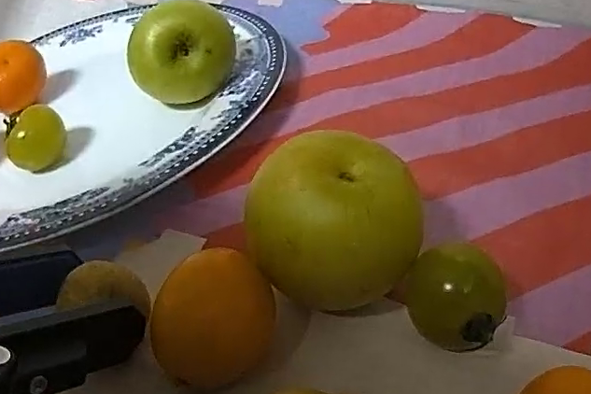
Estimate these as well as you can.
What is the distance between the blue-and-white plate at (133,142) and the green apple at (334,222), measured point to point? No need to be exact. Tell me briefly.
Roughly 139 mm in a straight line.

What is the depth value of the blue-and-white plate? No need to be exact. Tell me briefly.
Somewhere near 240 mm.

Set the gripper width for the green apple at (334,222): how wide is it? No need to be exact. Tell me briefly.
Best guess: 47 mm.

